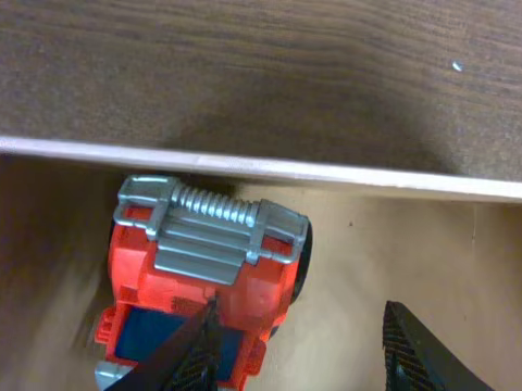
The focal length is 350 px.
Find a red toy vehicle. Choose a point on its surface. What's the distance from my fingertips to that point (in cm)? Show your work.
Where the fingertips would meet: at (290, 323), depth ≈ 9.5 cm
Red toy vehicle: at (203, 244), depth ≈ 10.7 cm
Ahead = object depth - fingertip depth = 10.7 - 9.5 = 1.2 cm
Right of the fingertips ≈ -2.6 cm
Down from the fingertips ≈ -1.9 cm
Straight-line distance = √(ahead² + right² + down²) = √(1.2² + (-2.6)² + (-1.9)²) = 3.4 cm
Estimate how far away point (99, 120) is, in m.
0.175
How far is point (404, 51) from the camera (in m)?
0.185
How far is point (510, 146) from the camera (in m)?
0.189
